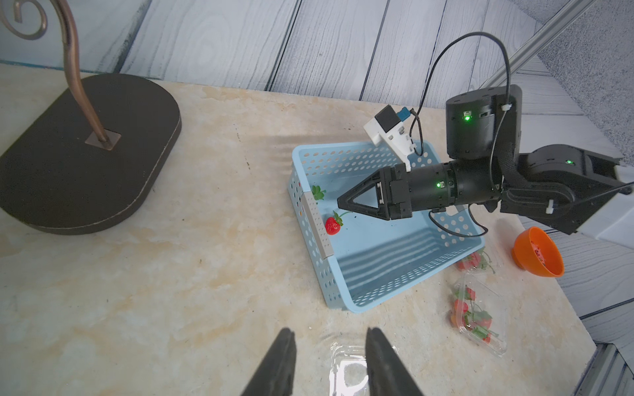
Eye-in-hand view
Relative to my fingers, the light blue basket near x=388, y=254 is on my right.
Relative to my fingers, the container near x=478, y=307 is on my right.
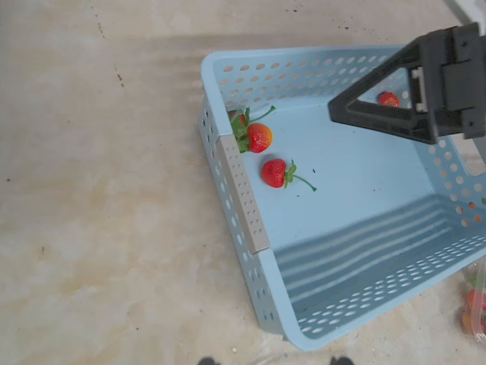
Relative to my fingers, the light blue basket near x=343, y=250 is on my right.
Relative to my fingers, the strawberry near x=276, y=172 is on my right.
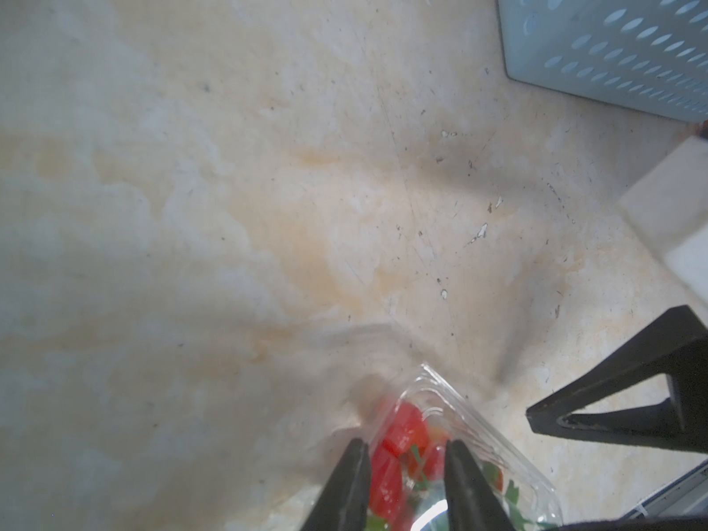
Relative to my fingers, the container near x=465, y=423 is on my right.
Relative to my fingers, the light blue perforated basket near x=669, y=58 is on my right.
